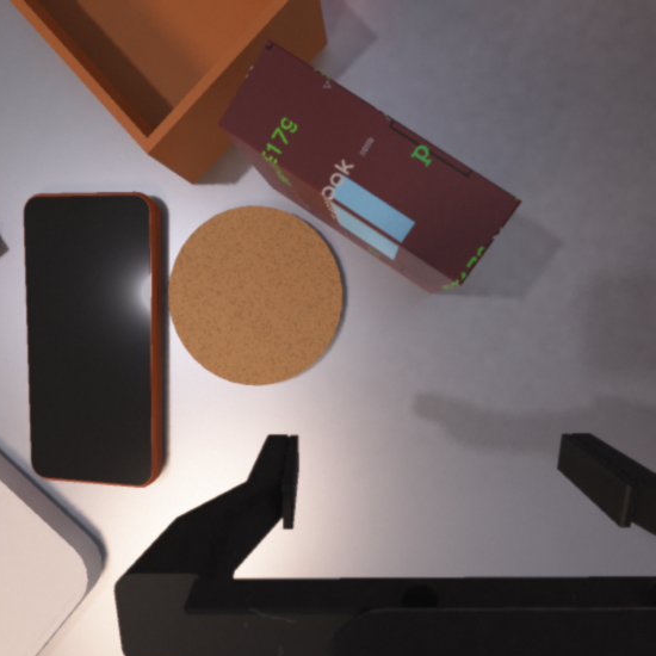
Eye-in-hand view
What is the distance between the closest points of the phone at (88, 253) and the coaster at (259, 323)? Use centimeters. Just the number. 0.5
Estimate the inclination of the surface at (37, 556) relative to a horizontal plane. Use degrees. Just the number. 0
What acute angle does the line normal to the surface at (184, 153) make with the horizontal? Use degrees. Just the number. 0
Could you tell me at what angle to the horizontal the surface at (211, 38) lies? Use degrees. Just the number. 0
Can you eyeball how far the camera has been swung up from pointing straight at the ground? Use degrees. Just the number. 7
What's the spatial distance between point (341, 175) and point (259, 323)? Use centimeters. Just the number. 9.0
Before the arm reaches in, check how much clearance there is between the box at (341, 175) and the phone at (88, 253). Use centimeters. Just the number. 5.6
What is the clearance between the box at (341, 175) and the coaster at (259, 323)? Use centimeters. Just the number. 0.5
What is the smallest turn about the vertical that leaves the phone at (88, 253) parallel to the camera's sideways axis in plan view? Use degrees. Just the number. 89
